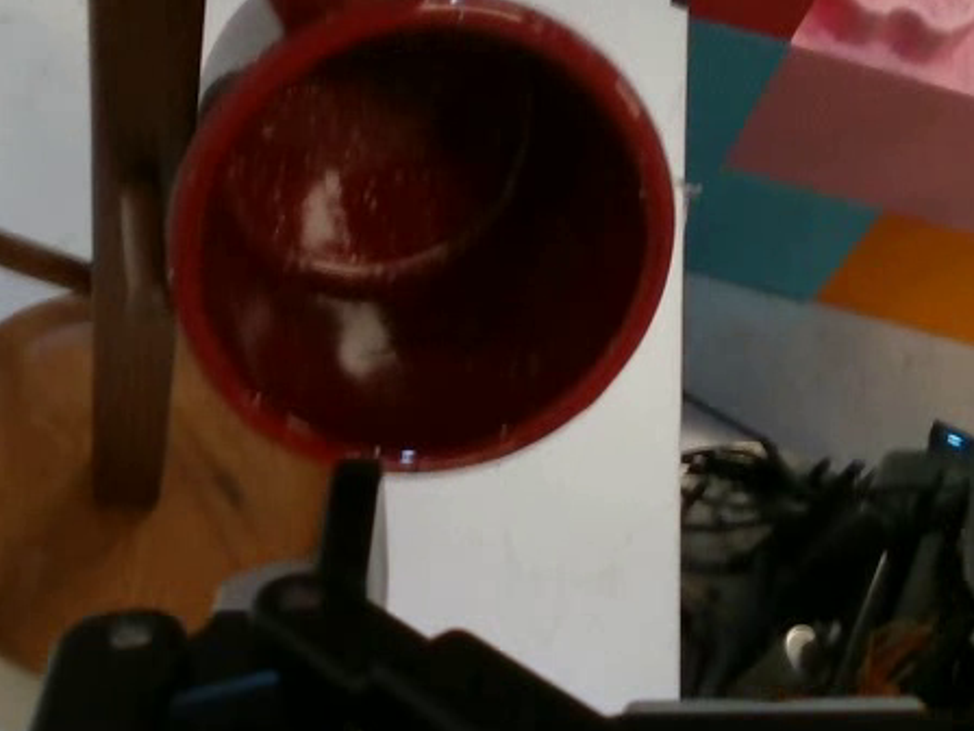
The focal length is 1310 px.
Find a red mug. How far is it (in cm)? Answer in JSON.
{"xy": [422, 212], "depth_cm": 34.0}
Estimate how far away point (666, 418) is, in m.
0.523
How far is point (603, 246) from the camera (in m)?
0.283
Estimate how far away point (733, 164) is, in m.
1.154
